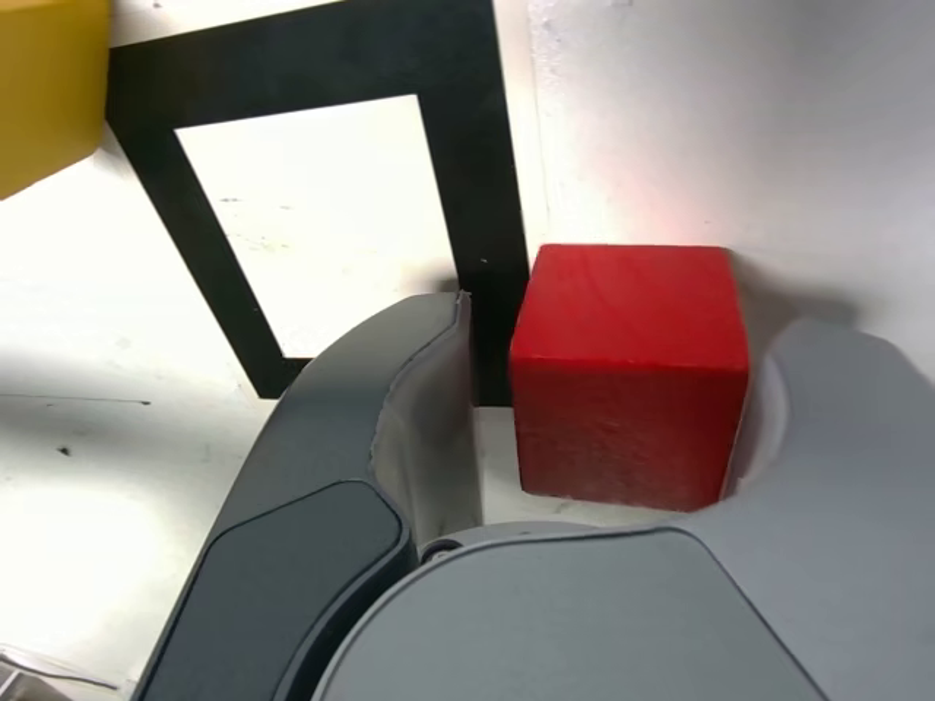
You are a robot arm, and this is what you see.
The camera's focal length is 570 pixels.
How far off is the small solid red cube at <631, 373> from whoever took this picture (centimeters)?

9.5cm, roughly.

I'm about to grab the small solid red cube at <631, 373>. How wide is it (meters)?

roughly 0.039m

